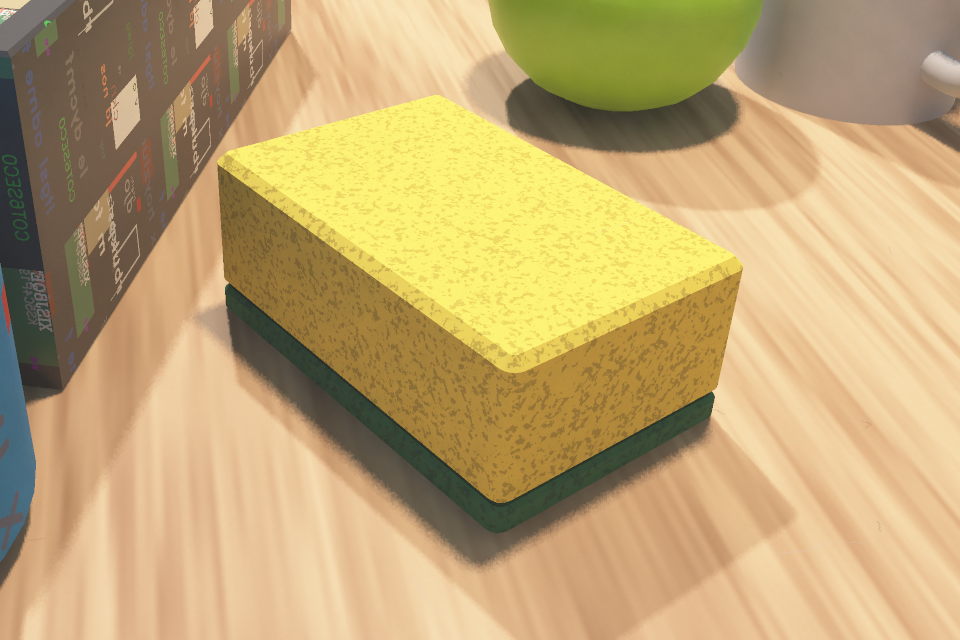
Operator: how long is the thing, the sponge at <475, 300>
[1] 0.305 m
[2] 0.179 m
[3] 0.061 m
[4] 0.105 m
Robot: 4
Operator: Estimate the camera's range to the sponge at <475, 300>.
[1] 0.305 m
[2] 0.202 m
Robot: 2
